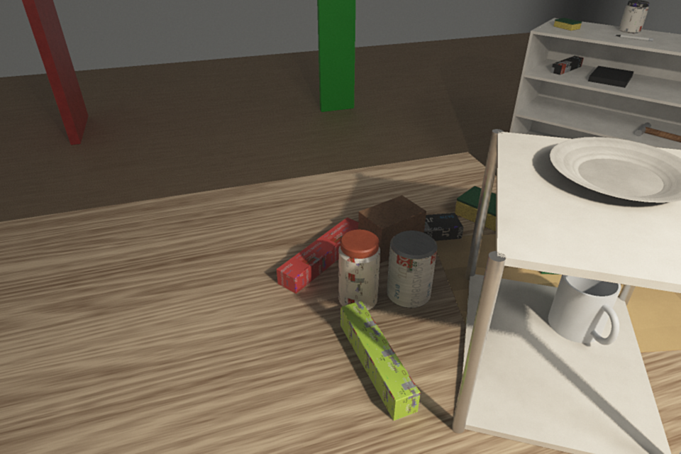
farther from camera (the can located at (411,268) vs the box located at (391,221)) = The box.
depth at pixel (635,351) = 72.2 centimetres.
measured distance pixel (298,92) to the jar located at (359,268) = 350.9 centimetres.
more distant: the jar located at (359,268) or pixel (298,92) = Pixel (298,92).
